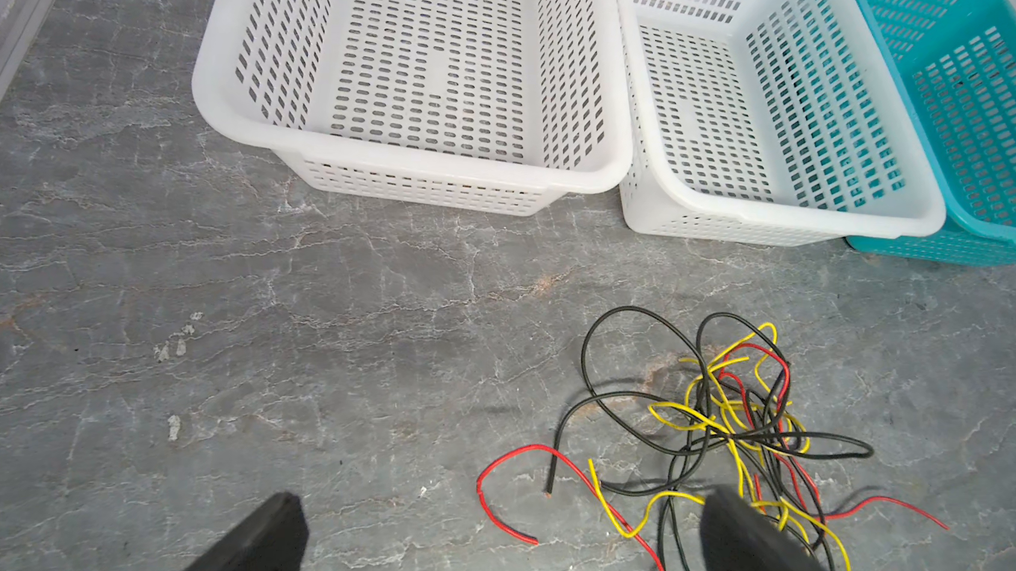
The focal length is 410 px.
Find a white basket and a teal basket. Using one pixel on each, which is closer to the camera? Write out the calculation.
White basket: at (437, 45), depth ≈ 39.9 cm
Teal basket: at (975, 80), depth ≈ 50.0 cm
Depths: 39.9 < 50.0
Answer: white basket
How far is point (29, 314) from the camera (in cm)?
25.9
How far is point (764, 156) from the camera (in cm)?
44.8
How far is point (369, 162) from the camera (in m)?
0.229
